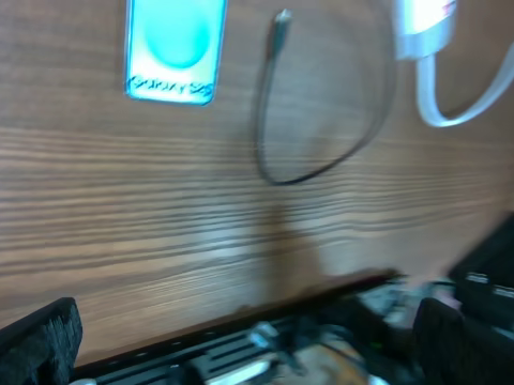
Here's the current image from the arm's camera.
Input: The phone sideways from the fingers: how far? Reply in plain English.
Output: 0.055 m to the left to line up with the phone.
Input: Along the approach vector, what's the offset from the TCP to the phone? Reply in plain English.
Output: About 0.213 m, forward only.
